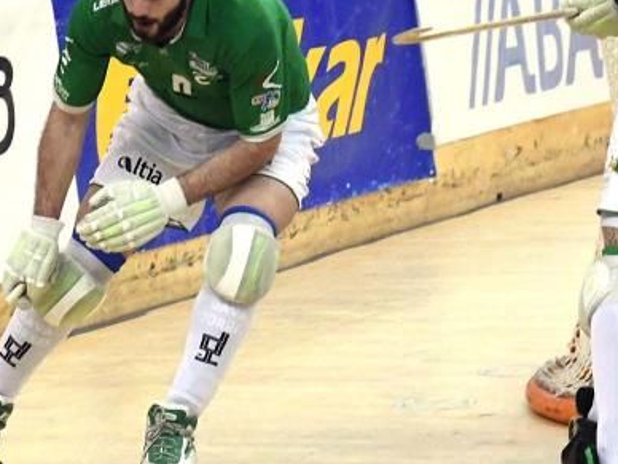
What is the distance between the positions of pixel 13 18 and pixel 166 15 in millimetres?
2541

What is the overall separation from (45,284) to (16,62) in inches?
91.4

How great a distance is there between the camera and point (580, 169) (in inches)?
491

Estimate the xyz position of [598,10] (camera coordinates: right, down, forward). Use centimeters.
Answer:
(69, -53, 602)

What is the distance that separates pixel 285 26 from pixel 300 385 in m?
1.79

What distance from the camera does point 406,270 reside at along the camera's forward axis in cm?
1009

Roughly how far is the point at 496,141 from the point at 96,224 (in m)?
5.57

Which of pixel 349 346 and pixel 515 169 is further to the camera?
pixel 515 169

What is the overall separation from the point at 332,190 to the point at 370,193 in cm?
32

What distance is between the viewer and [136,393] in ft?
26.2

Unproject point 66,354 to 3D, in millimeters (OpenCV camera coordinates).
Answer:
(-827, 418, 8682)

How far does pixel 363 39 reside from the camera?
10595mm

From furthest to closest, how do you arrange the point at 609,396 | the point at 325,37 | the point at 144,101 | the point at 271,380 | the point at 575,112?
the point at 575,112 > the point at 325,37 > the point at 271,380 > the point at 144,101 > the point at 609,396

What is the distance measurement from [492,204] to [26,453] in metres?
4.86

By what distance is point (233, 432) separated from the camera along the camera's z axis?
734 cm

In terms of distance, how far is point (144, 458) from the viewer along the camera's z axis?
6.26m

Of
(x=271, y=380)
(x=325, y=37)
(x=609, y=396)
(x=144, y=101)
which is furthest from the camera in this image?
(x=325, y=37)

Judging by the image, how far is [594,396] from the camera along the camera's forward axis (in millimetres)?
5869

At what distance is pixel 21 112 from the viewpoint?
873 cm

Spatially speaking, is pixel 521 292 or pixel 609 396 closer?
pixel 609 396

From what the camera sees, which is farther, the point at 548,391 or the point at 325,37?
the point at 325,37

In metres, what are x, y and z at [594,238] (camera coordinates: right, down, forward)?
(1.20, 0.03, 10.57)

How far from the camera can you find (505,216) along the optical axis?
1135 centimetres
